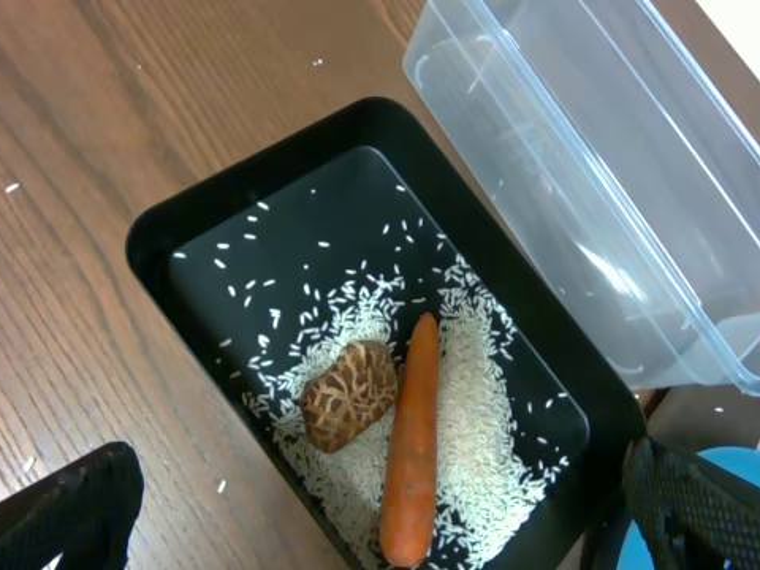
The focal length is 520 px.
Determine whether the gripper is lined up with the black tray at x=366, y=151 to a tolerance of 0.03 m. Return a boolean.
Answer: true
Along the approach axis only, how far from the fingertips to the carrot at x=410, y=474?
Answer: 13 cm
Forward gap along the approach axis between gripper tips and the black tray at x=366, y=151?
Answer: 28 cm
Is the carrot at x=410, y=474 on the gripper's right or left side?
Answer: right
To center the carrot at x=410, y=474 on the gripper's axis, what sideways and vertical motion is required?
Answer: right by 1 cm, down by 13 cm
